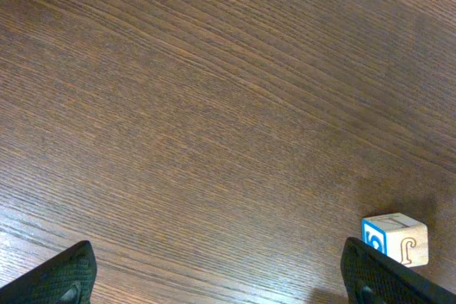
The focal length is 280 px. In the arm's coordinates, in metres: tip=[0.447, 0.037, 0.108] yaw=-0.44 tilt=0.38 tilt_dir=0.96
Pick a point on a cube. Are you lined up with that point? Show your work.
Cube: pixel (393, 232)
Spot straight below the gripper: (208, 187)
Offset right in the picture ≈ 0.127 m
Offset up in the picture ≈ -0.028 m
Picture right, in the arm's axes = (cos(yaw), sin(yaw)) = (cos(-0.44), sin(-0.44)) = (0.905, -0.426)
Picture up, in the arm's axes = (-sin(yaw), cos(yaw)) = (0.426, 0.905)
Move = offset right * picture right + offset up * picture up = 0.127 * (0.905, -0.426) + (-0.028) * (0.426, 0.905) = (0.103, -0.079) m
New position = tip + move = (0.447, 0.037) + (0.103, -0.079) = (0.550, -0.042) m
Distance to move = sqrt(0.103^2 + (-0.079)^2) = 0.130 m
Lined up (within 0.02 m)? 0.130 >= 0.02, so no
